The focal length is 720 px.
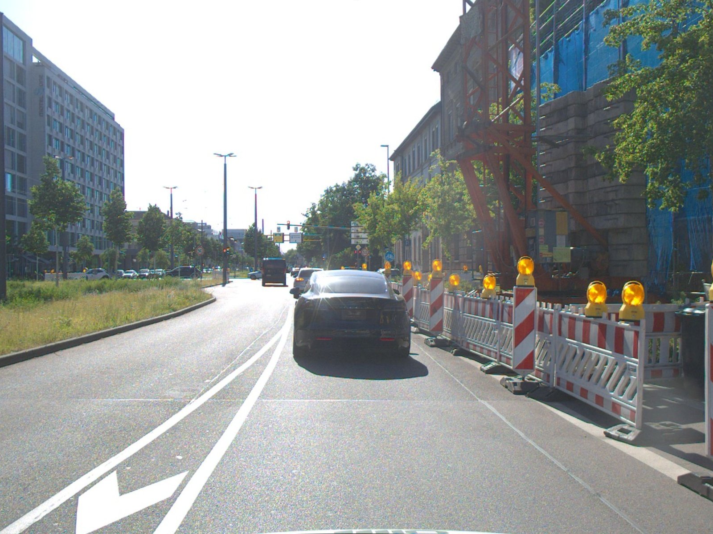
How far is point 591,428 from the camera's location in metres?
7.20

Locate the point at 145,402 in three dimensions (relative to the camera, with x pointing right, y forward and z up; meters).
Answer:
(-2.34, 7.95, -1.43)

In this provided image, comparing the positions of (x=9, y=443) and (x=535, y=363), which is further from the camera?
(x=535, y=363)

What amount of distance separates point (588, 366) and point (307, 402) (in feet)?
10.4

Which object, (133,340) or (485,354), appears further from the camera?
(133,340)

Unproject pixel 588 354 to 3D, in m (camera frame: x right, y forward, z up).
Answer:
(2.57, 7.99, -0.93)

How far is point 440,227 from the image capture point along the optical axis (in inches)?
1189

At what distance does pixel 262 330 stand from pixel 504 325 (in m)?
7.70

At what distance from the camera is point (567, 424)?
7311 mm

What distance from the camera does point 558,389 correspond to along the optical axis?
8.84 meters

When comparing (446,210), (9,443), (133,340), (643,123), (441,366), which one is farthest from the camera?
(446,210)

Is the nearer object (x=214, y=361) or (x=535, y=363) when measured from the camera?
(x=535, y=363)

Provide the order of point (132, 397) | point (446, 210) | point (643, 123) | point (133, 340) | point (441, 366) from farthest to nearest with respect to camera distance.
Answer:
point (446, 210) → point (133, 340) → point (643, 123) → point (441, 366) → point (132, 397)

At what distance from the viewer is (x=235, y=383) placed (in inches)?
372

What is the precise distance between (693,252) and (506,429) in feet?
36.1

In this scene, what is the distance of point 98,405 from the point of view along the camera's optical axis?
7.85 metres

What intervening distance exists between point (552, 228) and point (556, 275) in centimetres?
156

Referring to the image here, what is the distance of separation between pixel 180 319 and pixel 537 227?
10.5m

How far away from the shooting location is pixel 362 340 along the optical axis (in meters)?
11.1

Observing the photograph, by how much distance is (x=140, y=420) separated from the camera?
7084 millimetres

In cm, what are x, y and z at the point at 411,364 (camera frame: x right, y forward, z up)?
(88, 1147, -148)

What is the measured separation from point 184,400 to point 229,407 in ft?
2.20

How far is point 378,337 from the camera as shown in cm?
1113
